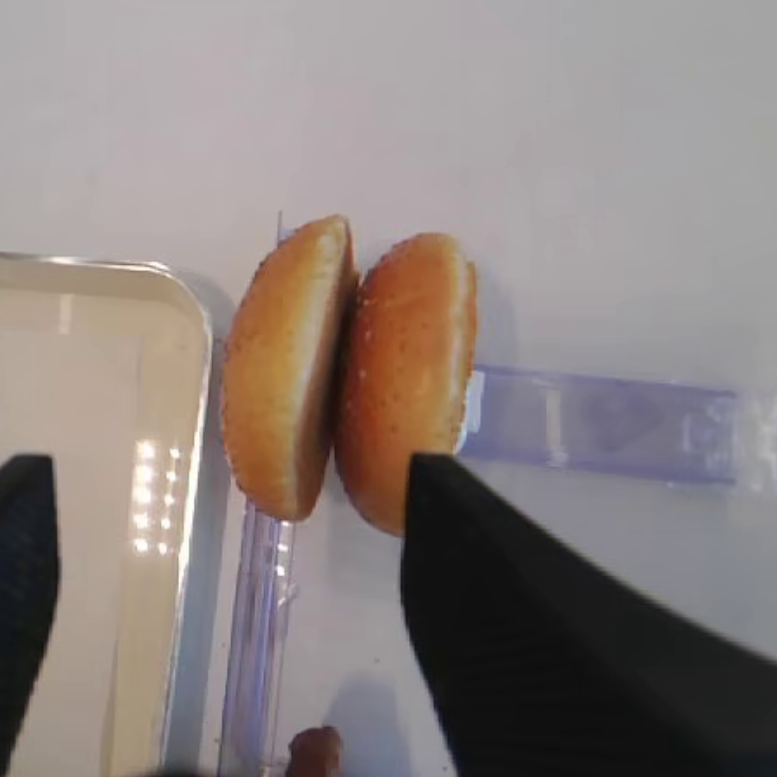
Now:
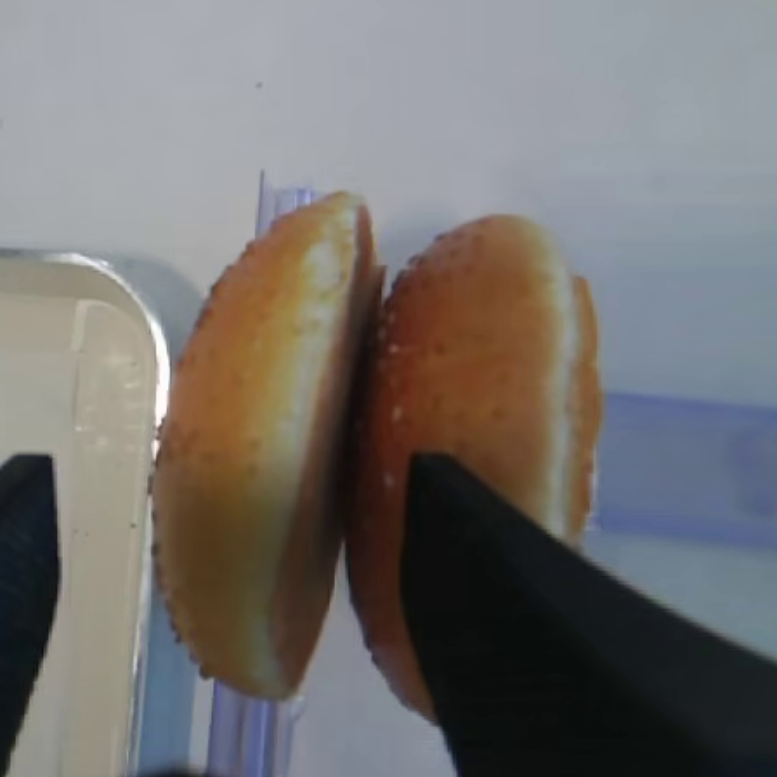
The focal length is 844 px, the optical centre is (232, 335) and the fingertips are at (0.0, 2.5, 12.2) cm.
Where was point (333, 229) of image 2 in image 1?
[333, 230]
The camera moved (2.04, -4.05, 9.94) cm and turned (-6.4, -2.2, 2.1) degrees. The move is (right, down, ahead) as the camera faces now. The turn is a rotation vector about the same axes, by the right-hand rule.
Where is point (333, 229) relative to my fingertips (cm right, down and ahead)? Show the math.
Same point in image 1: (333, 230)
Lens distortion: small
Without the rotation = (333, 230) rotated by (6.4, 2.2, -2.1) degrees = (363, 127)
Disparity in y = 127 - 229 = -102 px
Pixels from centre = 127 - 335 = -208 px
Depth = (focal length × move down - pixels from centre × move ahead) / disparity = (844 × (-4.05) - (-208) × 9.94) / (-102) = (-3418.2 - (-2067.52)) / (-102) = -1350.68 / (-102) = 13.2 cm
Right of the camera = (x - centre x) × depth / focal length = (333 - 232) × 13.2 / 844 = 1.6 cm
Down from the camera = (y - centre y) × depth / focal length = (229 - 335) × 13.2 / 844 = -1.7 cm
Offset = (right, down, depth) - fingertips = (1.6, -1.7, 13.2) - (0.0, 2.5, 12.2) = (1.6, -4.2, 1.0) cm
Would the fingertips close on that exact spot? no
